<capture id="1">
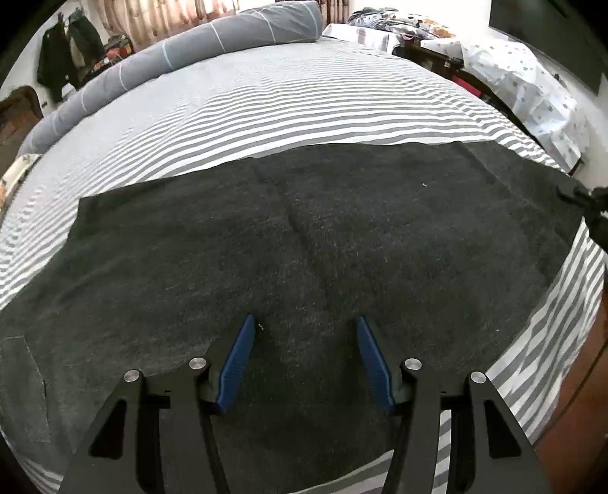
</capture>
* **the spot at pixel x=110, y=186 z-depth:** 7 in.
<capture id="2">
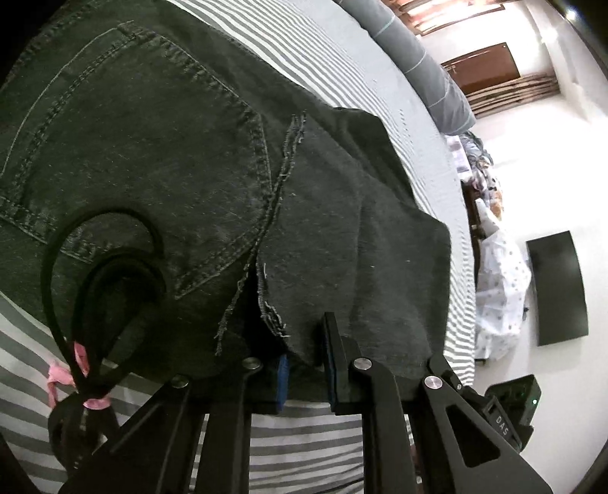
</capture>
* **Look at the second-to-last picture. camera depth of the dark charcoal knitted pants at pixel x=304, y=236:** 6 in.
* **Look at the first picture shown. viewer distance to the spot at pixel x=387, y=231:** 6 in.
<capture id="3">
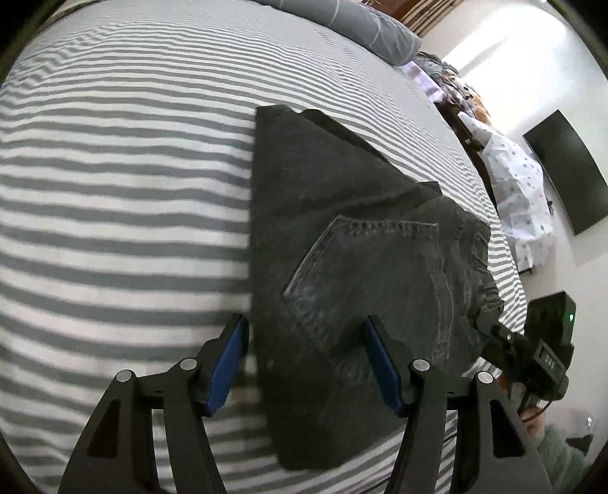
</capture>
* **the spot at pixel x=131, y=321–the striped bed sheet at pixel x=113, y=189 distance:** 3 in.
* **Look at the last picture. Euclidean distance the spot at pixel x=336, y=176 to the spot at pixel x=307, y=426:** 6 in.
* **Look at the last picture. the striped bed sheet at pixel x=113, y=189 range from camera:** 4 in.
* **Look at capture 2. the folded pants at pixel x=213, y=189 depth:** 4 in.
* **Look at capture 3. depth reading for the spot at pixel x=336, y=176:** 6 in.
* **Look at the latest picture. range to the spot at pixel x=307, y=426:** 4 in.
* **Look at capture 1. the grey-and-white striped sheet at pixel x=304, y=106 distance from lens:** 9 in.
